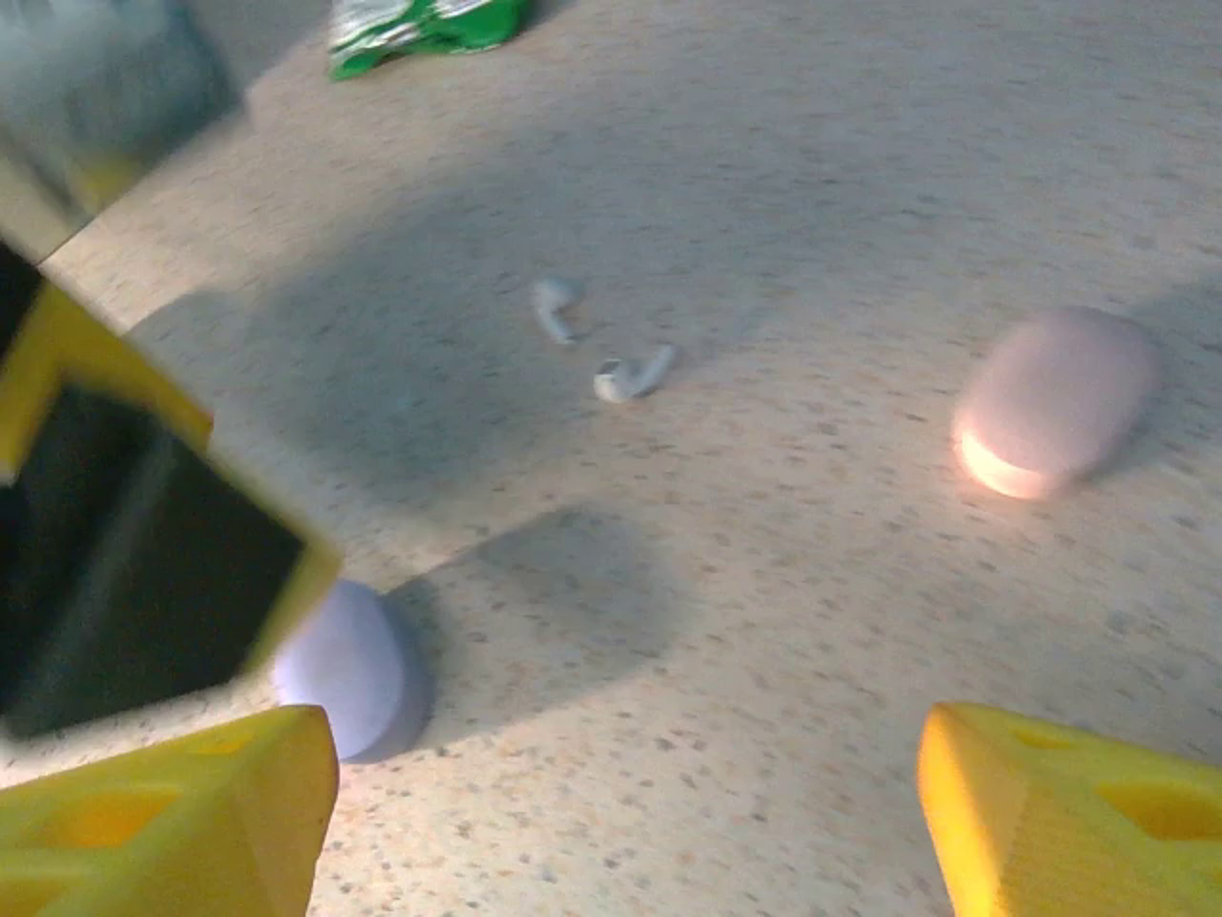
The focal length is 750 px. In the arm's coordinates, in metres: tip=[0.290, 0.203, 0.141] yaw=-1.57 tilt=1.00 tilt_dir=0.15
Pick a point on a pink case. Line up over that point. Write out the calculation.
Pink case: pixel (1056, 402)
Where the gripper would land: (738, 824)
Gap right in the picture ~ 0.102 m
Gap up in the picture ~ 0.102 m
Picture right, in the arm's axes = (cos(yaw), sin(yaw)) = (cos(-1.57), sin(-1.57)) = (0.001, -1.000)
Picture up, in the arm's axes = (-sin(yaw), cos(yaw)) = (1.000, 0.001)
Move = gap right * picture right + gap up * picture up = 0.102 * (0.001, -1.000) + 0.102 * (1.000, 0.001) = (0.102, -0.102) m
New position = tip + move = (0.290, 0.203) + (0.102, -0.102) = (0.392, 0.101) m
Length of the move = sqrt(0.102**2 + (-0.102)**2) = 0.144 m
Lined up before moving (within 0.02 m)? 0.144 >= 0.02, so no
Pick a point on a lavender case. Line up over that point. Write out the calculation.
Lavender case: pixel (346, 671)
Where the gripper would land: (738, 824)
Gap right in the picture ~ -0.110 m
Gap up in the picture ~ 0.042 m
Picture right, in the arm's axes = (cos(yaw), sin(yaw)) = (cos(-1.57), sin(-1.57)) = (0.001, -1.000)
Picture up, in the arm's axes = (-sin(yaw), cos(yaw)) = (1.000, 0.001)
Move = gap right * picture right + gap up * picture up = -0.110 * (0.001, -1.000) + 0.042 * (1.000, 0.001) = (0.042, 0.110) m
New position = tip + move = (0.290, 0.203) + (0.042, 0.110) = (0.332, 0.313) m
Length of the move = sqrt(0.042**2 + 0.110**2) = 0.118 m
Lined up before moving (within 0.02 m)? 0.118 >= 0.02, so no
